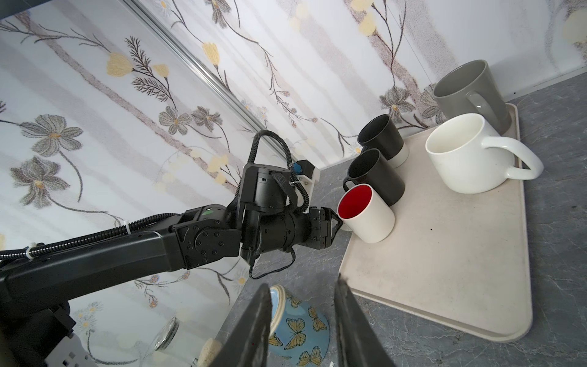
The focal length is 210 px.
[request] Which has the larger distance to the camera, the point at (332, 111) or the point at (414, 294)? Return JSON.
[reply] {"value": "point at (332, 111)"}
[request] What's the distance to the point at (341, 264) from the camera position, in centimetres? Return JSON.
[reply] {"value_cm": 42.3}
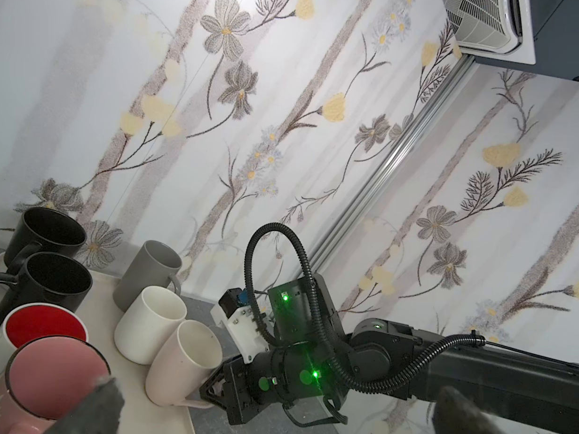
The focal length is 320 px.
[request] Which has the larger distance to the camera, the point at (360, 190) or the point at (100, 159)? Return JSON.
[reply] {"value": "point at (360, 190)"}
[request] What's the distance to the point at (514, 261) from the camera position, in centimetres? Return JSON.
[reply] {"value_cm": 72.1}
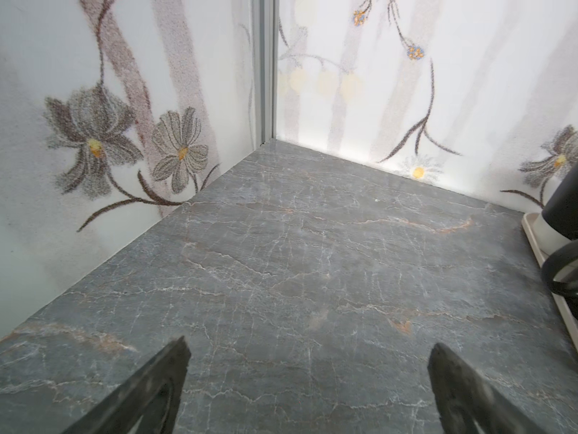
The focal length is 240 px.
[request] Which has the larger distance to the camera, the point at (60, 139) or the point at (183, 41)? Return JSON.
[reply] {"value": "point at (183, 41)"}
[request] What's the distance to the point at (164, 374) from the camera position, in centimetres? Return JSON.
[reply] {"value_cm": 8.4}
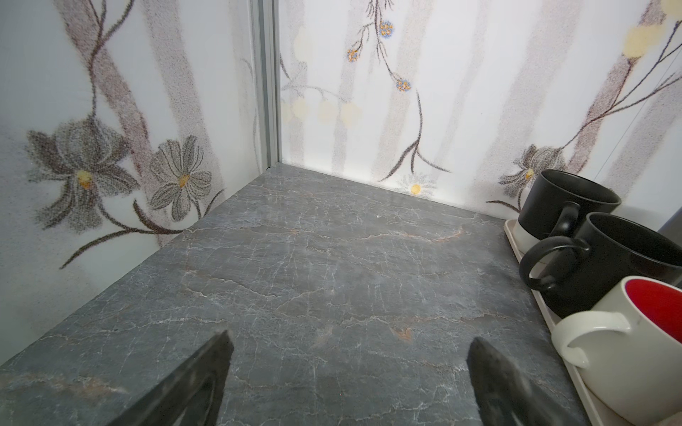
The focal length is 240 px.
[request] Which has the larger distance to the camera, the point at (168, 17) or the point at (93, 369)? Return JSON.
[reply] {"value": "point at (168, 17)"}
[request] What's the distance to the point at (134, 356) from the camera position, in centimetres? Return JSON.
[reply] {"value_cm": 18.3}
